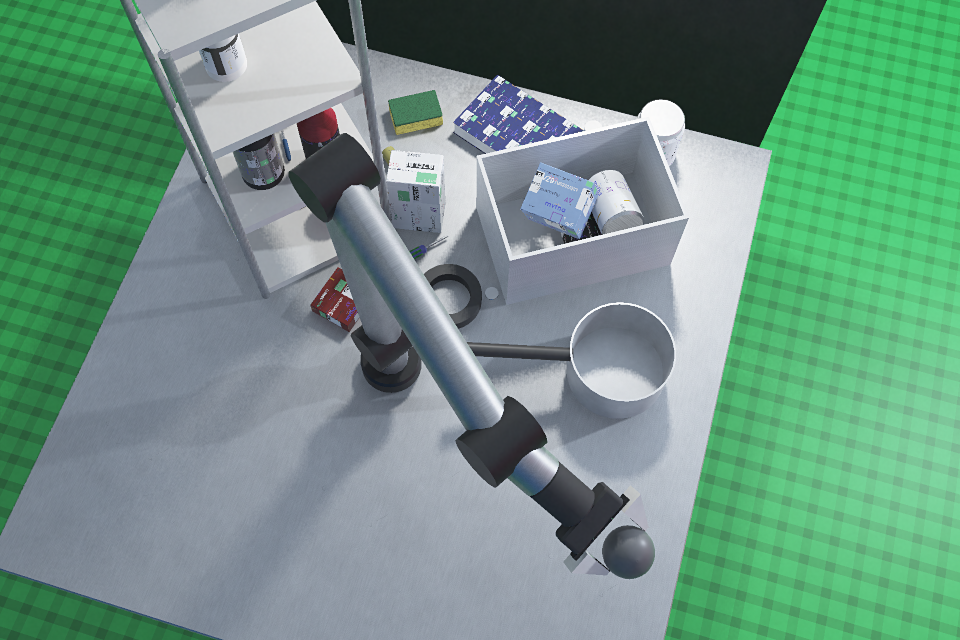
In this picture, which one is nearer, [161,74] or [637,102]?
[161,74]

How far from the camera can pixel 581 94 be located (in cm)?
229.1

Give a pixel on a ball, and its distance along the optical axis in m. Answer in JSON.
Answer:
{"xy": [628, 552], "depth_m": 1.303}

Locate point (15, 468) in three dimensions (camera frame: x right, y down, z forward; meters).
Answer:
(-1.024, 0.327, 2.323)

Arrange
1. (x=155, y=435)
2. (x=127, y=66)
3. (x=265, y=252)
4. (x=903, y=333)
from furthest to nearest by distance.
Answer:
(x=127, y=66) > (x=903, y=333) > (x=265, y=252) > (x=155, y=435)

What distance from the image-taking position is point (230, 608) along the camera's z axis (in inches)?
63.44

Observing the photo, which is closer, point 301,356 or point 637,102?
point 301,356

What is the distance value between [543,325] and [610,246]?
0.188m

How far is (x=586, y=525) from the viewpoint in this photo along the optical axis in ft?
4.270

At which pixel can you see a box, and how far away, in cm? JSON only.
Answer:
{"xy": [336, 302], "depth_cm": 178.6}

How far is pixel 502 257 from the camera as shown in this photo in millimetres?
1729

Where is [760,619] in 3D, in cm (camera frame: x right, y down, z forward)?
(58.8, 62.8, 220.9)

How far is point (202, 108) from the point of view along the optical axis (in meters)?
1.439

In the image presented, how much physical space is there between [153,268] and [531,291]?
0.660 meters

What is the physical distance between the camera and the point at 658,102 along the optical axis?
1850 millimetres

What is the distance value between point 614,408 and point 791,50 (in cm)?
80.2

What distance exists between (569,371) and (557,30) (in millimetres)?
780

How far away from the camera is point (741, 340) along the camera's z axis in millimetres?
2460

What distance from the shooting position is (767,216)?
2.592 meters
